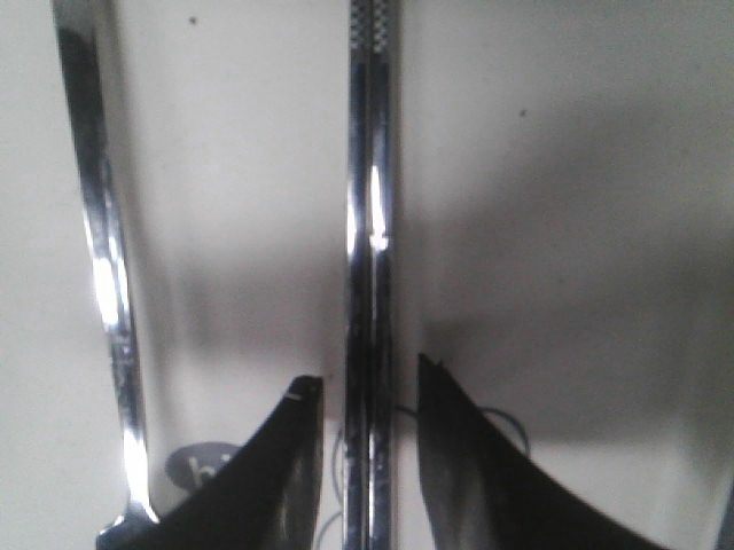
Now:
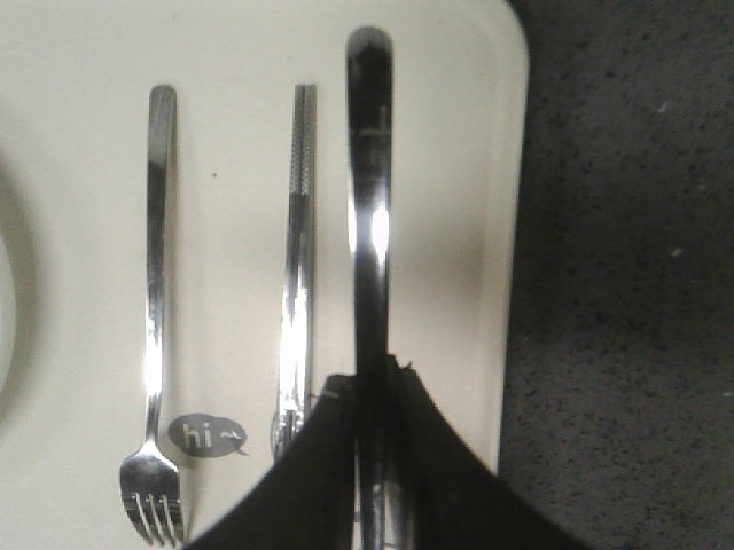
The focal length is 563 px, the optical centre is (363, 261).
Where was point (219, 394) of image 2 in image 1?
[243, 413]
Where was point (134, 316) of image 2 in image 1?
[80, 298]
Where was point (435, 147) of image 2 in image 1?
out of view
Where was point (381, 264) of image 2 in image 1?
moved
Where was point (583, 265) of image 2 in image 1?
out of view
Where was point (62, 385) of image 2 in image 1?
out of view
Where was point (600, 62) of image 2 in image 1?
out of view
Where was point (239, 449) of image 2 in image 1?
hidden
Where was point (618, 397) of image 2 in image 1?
out of view
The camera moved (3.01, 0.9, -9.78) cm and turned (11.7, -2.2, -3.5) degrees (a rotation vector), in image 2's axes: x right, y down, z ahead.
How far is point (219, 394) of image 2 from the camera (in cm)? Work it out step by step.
In image 1: (243, 413)
Lens distortion: small
With the camera's turn undone = (243, 413) rotated by (-11.7, 2.2, 3.5) degrees = (244, 536)
Disparity in y = 536 − 394 = 142 px
Pixels from centre = 536 − 261 = 275 px
Depth = (focal length × move down − pixels from centre × move ahead) ÷ disparity = (563 × 0.9 − 275 × (-9.78)) ÷ 142 = (506.7 − (-2689.5)) ÷ 142 = 3196.2 ÷ 142 = 22.5 cm
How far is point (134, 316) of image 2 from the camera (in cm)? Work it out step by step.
In image 1: (80, 298)
Lens distortion: small
With the camera's turn undone = (80, 298) rotated by (-11.7, 2.2, 3.5) degrees = (93, 398)
Disparity in y = 398 − 316 = 82 px
Pixels from centre = 398 − 261 = 137 px
Depth = (focal length × move down − pixels from centre × move ahead) ÷ disparity = (563 × 0.9 − 137 × (-9.78)) ÷ 82 = (506.7 − (-1339.86)) ÷ 82 = 1846.56 ÷ 82 = 22.5 cm
